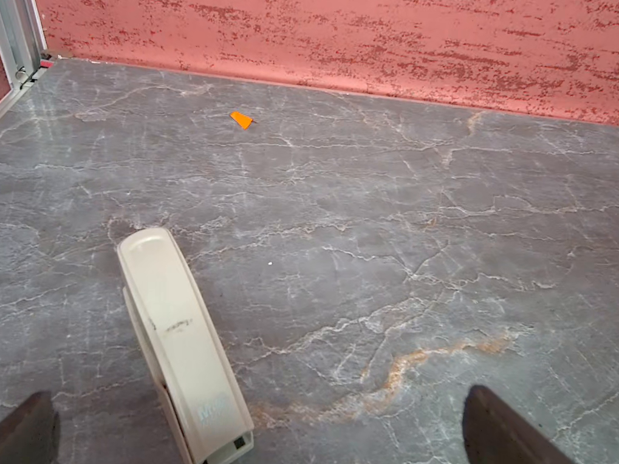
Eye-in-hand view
Does the TCP fall short of the cream stapler near (179, 351) after 10 cm along its heading? True or false?
false
If the gripper were to line up with the cream stapler near (179, 351), would it shift left or right?
left
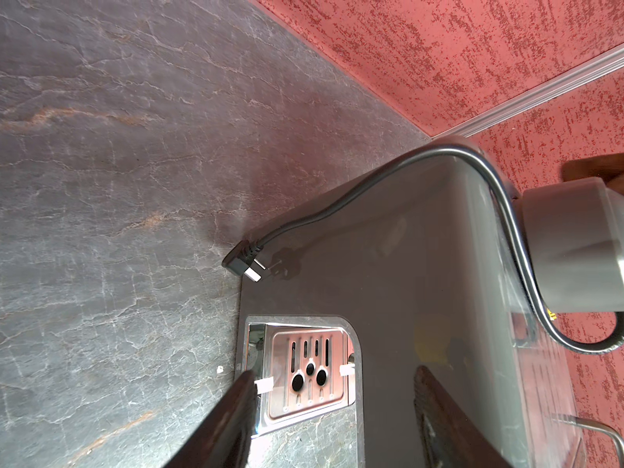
Does the TCP fall short of the plug near (243, 265) after 25 cm along its heading? True or false?
false
If the gripper were to line up with the plug near (243, 265), would it shift left or right?
left
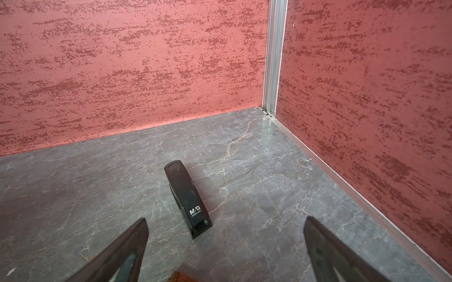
Does the TCP fall short of the black stapler near (187, 197) after 6 cm along its heading? True or false?
true
If the gripper were to line up with the black stapler near (187, 197), would it shift left or right?
left
